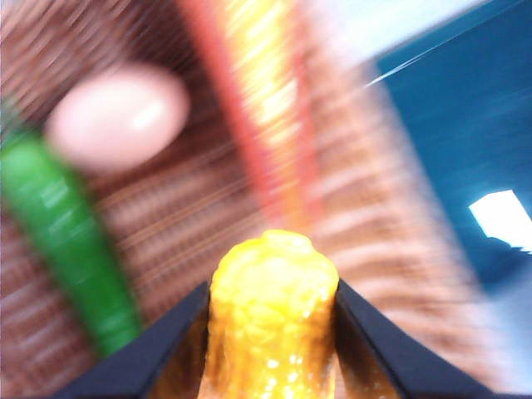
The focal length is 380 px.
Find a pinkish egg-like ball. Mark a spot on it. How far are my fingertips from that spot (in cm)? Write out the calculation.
Where the fingertips would meet: pixel (275, 290), depth ~ 12.3 cm
Pinkish egg-like ball: pixel (126, 112), depth ~ 17.4 cm
Forward = object depth - fingertip depth = 17.4 - 12.3 = 5.1 cm
Right of the fingertips ~ -6.8 cm
Down from the fingertips ~ -7.0 cm
Straight-line distance = sqrt(forward**2 + right**2 + down**2) = sqrt(5.1**2 + (-6.8)**2 + (-7.0)**2) = 11.0 cm
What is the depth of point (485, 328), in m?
0.243
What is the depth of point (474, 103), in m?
0.244
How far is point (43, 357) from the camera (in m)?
0.189
